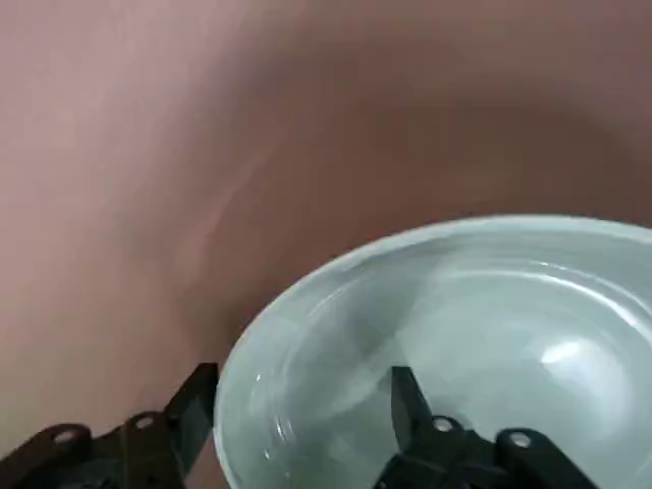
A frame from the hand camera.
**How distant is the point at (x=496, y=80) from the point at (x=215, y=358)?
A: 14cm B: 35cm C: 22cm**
A

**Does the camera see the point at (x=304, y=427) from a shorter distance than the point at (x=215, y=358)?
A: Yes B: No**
A

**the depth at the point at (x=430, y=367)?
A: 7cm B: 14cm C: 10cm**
B

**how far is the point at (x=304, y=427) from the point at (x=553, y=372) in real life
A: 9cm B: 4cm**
A

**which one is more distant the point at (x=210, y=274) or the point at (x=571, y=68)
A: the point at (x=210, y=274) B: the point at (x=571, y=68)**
A

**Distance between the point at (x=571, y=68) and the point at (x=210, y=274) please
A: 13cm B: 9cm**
A

